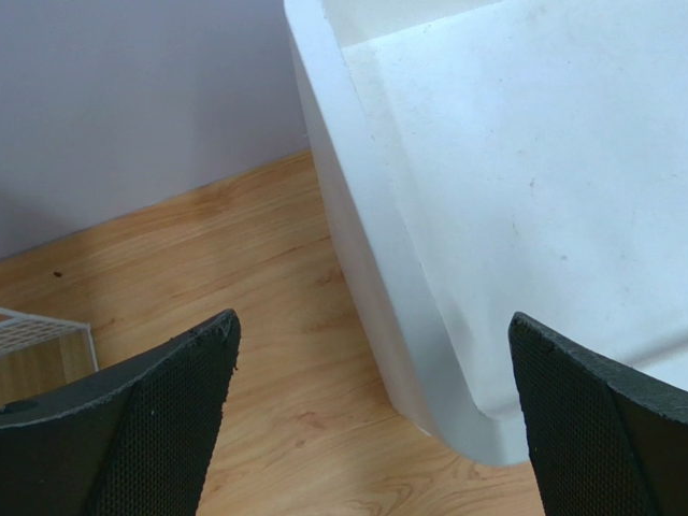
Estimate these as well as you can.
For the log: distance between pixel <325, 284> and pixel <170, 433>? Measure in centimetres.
32.4 centimetres
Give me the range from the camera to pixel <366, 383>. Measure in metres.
0.399 metres
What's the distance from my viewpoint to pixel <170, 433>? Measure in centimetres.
10.1 centimetres
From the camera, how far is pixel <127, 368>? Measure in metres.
0.099 metres
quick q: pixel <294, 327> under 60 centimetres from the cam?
Yes
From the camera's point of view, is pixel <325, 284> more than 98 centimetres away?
No
